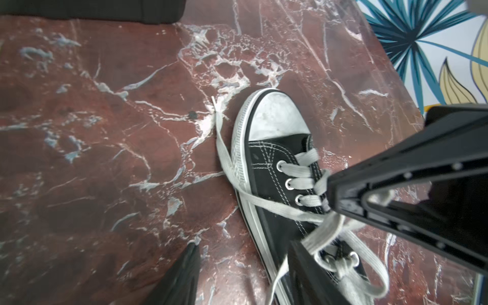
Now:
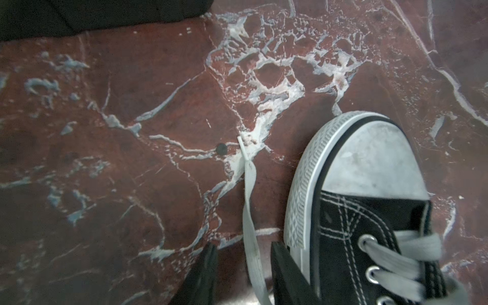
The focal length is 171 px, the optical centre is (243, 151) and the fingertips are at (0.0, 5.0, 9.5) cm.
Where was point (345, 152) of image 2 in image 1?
[258, 113]
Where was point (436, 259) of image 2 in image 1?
[315, 161]
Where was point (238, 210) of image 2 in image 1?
[207, 157]
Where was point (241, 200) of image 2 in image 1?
[209, 150]
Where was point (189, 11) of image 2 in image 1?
[166, 18]
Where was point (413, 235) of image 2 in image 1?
[304, 153]
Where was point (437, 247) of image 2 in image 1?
[315, 154]
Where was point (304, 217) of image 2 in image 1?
[241, 161]
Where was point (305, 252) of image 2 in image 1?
[247, 184]
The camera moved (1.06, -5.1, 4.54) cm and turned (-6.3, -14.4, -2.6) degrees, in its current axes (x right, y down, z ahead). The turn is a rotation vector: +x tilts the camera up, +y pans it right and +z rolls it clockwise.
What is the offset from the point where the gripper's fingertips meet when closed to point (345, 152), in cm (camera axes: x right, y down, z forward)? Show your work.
Same point in image 1: (258, 113)
Lens distortion: small
Corrected for the turn = (258, 113) rotated by (6.3, 14.4, 2.6) degrees = (307, 92)
Parallax in y = 92 − 152 = -60 px
Pixels from centre = 92 − 151 = -59 px
Depth = (focal length × move down − pixels from centre × move ahead) / parallax = (171 × (-5.1) − (-59) × 4.54) / (-60) = (-872.1 − (-267.86)) / (-60) = -604.24 / (-60) = 10.1 cm
Right of the camera = (x − centre x) × depth / focal length = (345 − 243) × 10.1 / 171 = 6.0 cm
Down from the camera = (y − centre y) × depth / focal length = (152 − 151) × 10.1 / 171 = 0.1 cm
From the fingertips = (right, down, depth) − fingertips = (6.0, 0.1, 10.1) − (0.0, 5.0, 9.5) = (6.0, -4.9, 0.6) cm
Between the fingers? no
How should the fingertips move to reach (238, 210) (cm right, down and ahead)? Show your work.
Same point in image 1: (207, 157)
Lens distortion: small
Corrected for the turn = (207, 157) rotated by (6.3, 14.4, 2.6) degrees = (251, 138)
Parallax in y = 138 − 210 = -72 px
Pixels from centre = 138 − 151 = -13 px
Depth = (focal length × move down − pixels from centre × move ahead) / parallax = (171 × (-5.1) − (-13) × 4.54) / (-72) = (-872.1 − (-59.02)) / (-72) = -813.08 / (-72) = 11.3 cm
Right of the camera ≈ -0.3 cm
Down from the camera ≈ 3.6 cm
From the fingertips = (right, down, depth) − fingertips = (-0.3, 3.6, 11.3) − (0.0, 5.0, 9.5) = (-0.3, -1.4, 1.8) cm
Between the fingers? no
